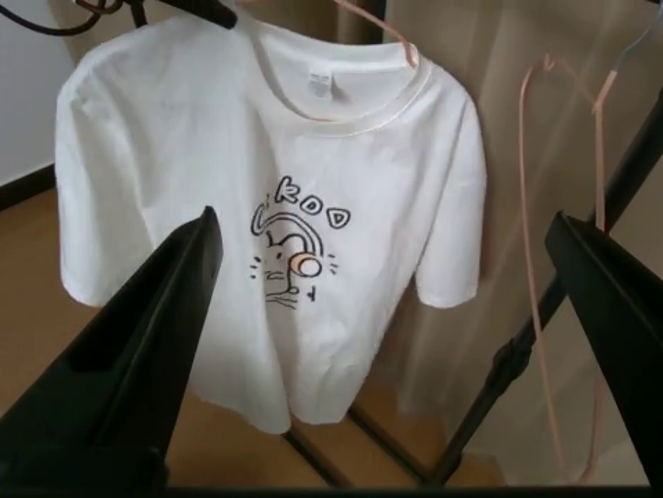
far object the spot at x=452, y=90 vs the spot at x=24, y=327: spot at x=24, y=327
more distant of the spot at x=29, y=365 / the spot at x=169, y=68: spot at x=29, y=365
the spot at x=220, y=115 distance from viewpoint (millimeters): 520
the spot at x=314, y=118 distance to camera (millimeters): 531
